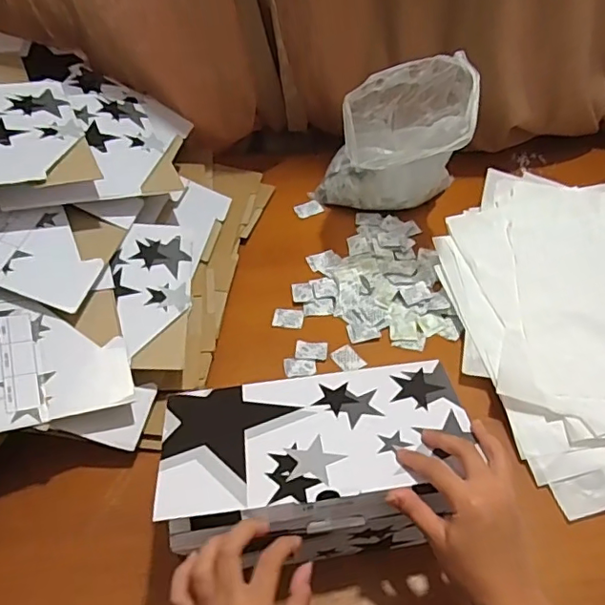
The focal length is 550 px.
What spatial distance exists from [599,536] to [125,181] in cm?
66.8

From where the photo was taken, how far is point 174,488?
1.495 feet

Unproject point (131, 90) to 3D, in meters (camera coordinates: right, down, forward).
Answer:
(-0.264, -0.328, 0.847)

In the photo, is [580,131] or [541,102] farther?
[580,131]

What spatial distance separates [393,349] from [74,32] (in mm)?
631

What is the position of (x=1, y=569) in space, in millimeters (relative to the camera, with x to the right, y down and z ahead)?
(-300, 265, 546)

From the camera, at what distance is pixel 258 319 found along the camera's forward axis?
28.81 inches

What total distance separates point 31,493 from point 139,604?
17.1 centimetres

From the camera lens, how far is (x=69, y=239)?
2.121 ft

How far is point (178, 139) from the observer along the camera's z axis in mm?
821

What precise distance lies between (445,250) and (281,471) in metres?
0.412

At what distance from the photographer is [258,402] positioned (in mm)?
537

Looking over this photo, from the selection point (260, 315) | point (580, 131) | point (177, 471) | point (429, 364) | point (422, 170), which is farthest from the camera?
point (580, 131)

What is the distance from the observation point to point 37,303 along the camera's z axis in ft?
1.981

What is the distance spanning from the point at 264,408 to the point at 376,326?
0.232m

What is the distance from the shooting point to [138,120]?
30.43 inches

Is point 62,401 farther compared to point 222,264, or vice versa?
point 222,264

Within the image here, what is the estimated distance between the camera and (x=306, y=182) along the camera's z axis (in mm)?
932

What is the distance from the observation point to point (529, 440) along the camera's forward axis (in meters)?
0.595

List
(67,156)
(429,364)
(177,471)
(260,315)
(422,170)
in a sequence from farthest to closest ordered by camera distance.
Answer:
(422,170), (260,315), (67,156), (429,364), (177,471)

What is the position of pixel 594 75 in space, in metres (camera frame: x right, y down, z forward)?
(0.444, -0.345, 0.836)

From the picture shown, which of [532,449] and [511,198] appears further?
[511,198]

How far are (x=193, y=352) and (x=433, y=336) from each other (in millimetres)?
306
